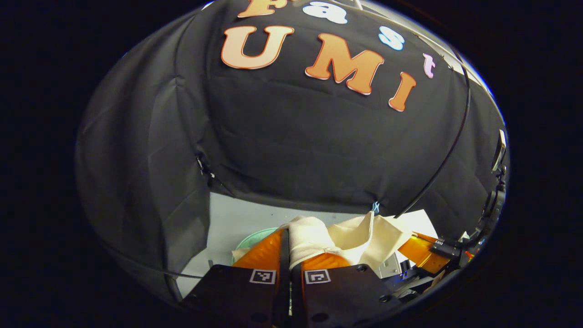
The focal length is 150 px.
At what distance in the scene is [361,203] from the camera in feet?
3.55

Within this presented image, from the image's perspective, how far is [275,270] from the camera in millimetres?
68

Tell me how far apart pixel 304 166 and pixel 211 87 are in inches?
28.91

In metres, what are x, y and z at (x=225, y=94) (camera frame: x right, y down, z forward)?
(-0.321, -0.400, 0.576)

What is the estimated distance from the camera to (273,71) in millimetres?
502

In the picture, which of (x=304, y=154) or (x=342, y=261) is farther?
(x=304, y=154)

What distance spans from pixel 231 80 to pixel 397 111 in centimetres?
84.4

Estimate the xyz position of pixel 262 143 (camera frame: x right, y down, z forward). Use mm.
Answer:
(-154, -139, 769)

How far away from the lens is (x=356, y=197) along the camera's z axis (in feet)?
3.36

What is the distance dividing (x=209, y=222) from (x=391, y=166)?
1.35 meters

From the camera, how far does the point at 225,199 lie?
105.9cm

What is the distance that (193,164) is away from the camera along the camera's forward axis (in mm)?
752

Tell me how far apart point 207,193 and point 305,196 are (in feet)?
2.40

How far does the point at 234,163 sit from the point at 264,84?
1.876 feet

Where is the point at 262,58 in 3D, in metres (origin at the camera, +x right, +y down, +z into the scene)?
(-0.125, -0.530, 0.454)

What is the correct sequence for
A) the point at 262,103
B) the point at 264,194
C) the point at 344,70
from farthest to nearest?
the point at 264,194 > the point at 262,103 > the point at 344,70

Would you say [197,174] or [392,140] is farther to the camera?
[197,174]

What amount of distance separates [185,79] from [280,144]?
26.83 inches

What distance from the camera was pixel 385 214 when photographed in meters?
1.18

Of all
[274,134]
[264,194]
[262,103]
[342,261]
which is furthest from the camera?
[264,194]

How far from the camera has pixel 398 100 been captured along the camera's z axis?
0.51 metres

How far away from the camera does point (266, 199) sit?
43.59 inches

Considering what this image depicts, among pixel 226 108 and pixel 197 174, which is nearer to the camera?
pixel 226 108
